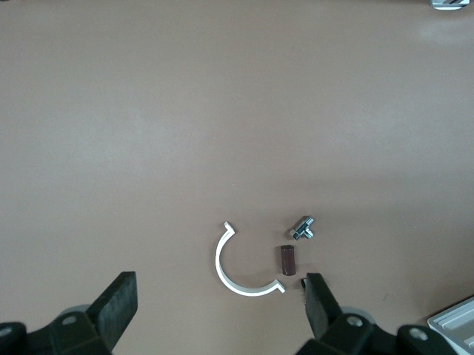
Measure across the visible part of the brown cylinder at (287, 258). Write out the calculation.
Actual size ~ 6.7 cm
Edge pixels: (287, 245), (289, 275)
Size in pixels = sqrt((289 - 287)**2 + (275 - 245)**2) = 30 px
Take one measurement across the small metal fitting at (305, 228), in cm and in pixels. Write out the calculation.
Actual size ~ 5.6 cm
Edge pixels: (295, 239), (313, 221)
Size in pixels = sqrt((313 - 295)**2 + (239 - 221)**2) = 25 px
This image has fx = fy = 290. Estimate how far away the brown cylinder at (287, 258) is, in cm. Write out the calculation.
Distance = focal length * actual size / size in pixels = 290 * 6.7 / 30 = 64.8 cm
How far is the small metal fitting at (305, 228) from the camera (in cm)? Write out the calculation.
Distance = focal length * actual size / size in pixels = 290 * 5.6 / 25 = 65.0 cm
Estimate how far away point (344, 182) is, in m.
0.638
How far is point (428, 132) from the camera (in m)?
0.636
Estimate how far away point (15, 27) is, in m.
0.586
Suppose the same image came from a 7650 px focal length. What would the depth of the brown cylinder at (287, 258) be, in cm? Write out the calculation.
Distance = focal length * actual size / size in pixels = 7650 * 6.7 / 30 = 1708.5 cm
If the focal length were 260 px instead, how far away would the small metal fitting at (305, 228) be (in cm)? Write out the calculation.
Distance = focal length * actual size / size in pixels = 260 * 5.6 / 25 = 58.2 cm
